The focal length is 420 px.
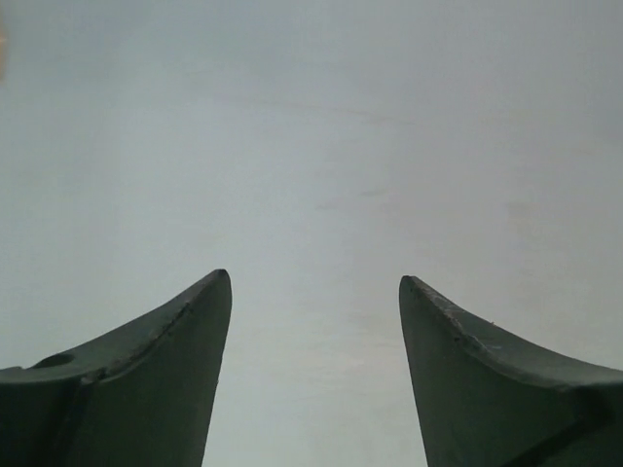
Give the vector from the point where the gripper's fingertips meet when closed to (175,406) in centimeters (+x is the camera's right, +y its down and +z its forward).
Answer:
(-3.1, 2.1, -5.5)

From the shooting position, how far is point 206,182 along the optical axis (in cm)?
25.6

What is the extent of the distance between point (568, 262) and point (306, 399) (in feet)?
0.77

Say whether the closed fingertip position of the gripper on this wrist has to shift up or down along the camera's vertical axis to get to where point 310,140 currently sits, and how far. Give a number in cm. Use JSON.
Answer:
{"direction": "up", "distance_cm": 7.7}

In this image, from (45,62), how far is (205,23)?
88 mm

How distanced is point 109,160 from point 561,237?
12.88 inches

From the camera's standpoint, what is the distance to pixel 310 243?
27.9cm

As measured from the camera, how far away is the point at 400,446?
13.04 inches

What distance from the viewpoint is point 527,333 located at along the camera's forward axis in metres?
0.34

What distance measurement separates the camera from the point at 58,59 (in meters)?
0.23

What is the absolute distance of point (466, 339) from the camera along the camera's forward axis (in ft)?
0.29

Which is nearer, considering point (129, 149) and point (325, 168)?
point (129, 149)

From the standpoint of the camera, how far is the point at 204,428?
11.9cm

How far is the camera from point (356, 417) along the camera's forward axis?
31.6 cm

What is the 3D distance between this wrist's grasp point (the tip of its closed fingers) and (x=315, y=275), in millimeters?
136

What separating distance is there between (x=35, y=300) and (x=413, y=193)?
0.25 meters

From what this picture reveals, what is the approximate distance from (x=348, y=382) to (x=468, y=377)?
242 mm

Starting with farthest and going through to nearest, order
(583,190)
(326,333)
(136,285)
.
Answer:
(583,190), (326,333), (136,285)

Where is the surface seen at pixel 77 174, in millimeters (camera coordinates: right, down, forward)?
(-134, -34, 239)

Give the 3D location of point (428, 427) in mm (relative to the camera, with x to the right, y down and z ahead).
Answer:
(31, 52, 110)

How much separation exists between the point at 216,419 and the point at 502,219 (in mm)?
252

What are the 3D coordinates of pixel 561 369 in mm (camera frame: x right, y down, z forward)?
(41, 22, 68)

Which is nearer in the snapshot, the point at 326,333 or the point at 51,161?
the point at 51,161

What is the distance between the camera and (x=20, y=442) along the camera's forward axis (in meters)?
0.05

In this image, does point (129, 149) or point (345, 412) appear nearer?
point (129, 149)

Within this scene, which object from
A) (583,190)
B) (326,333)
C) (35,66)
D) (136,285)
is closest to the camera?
(35,66)

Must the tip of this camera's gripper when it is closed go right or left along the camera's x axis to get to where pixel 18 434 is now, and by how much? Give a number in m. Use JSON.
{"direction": "left", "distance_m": 0.036}
